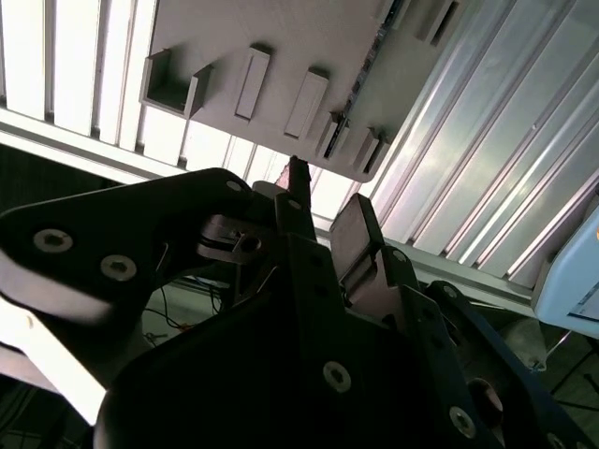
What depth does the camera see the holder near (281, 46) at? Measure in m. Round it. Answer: 0.28 m.
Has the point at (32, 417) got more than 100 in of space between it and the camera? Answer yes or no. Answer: No.
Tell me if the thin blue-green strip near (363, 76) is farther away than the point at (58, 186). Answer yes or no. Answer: No.
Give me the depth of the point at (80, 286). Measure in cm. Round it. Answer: 6 cm.
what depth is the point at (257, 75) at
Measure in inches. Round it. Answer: 11 in.
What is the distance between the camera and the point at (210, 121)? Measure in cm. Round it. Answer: 31 cm.
